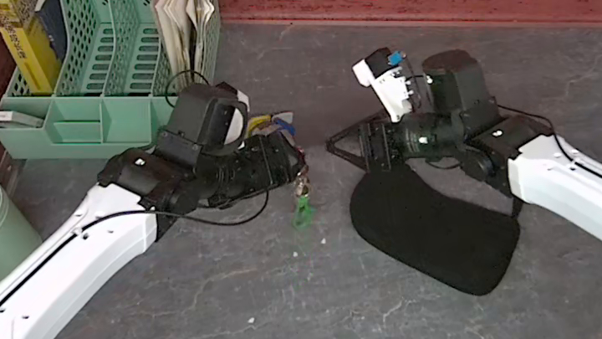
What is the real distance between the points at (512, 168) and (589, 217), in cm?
8.8
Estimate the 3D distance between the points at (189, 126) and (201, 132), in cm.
1.4
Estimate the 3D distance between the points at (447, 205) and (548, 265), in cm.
17.1
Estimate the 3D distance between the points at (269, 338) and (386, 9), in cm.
68.3
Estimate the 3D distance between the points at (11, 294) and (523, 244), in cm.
73.5
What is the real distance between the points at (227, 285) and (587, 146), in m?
0.654
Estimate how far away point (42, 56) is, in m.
1.028
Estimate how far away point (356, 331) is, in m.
0.854
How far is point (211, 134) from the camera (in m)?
0.639
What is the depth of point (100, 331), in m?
0.855
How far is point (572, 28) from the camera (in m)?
1.239
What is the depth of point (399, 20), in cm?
126.8
